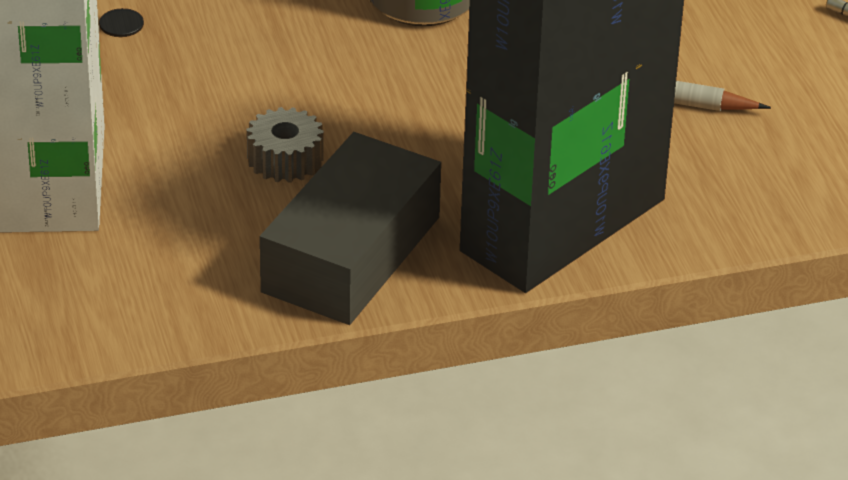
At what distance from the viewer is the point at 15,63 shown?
3.931 ft

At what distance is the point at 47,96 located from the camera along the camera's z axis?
1.210 metres

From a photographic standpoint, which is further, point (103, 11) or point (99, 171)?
point (103, 11)

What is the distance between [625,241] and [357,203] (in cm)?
12.1

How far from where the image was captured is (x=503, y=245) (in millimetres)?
1228

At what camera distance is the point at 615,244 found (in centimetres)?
126.0

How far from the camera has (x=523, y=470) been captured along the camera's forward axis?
7.795 feet

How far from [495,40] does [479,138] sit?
2.12 inches

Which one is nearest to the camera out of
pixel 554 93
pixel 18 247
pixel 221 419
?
pixel 554 93

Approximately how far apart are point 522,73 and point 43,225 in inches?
9.06

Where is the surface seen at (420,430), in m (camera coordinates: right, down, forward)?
(-0.003, 0.158, 2.409)

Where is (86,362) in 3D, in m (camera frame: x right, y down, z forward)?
(-0.139, 0.050, 1.195)

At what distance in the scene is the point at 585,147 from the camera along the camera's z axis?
1.212m

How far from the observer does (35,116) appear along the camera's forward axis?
121.6 cm

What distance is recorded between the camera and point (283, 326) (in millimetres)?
1215

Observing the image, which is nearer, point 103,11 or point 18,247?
point 18,247

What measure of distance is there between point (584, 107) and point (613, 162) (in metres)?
0.047
